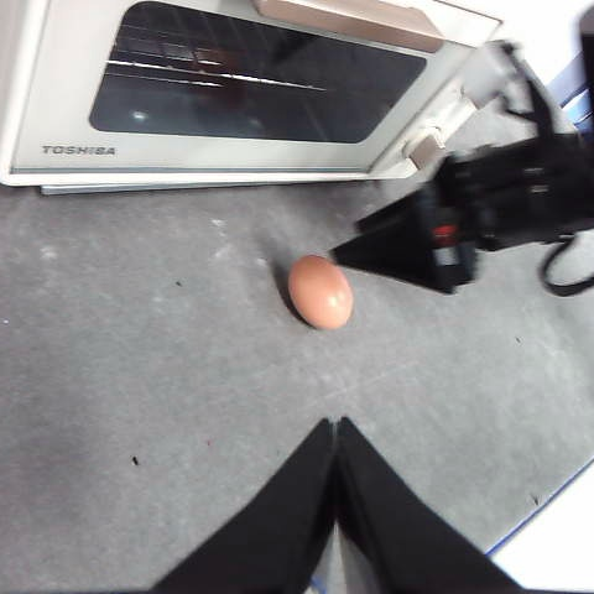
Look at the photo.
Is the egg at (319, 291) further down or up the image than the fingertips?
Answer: Up
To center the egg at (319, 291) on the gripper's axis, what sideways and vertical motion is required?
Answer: 13 mm left, 66 mm down
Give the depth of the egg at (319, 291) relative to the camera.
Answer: Around 404 mm
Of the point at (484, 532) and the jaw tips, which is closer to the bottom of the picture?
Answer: The point at (484, 532)
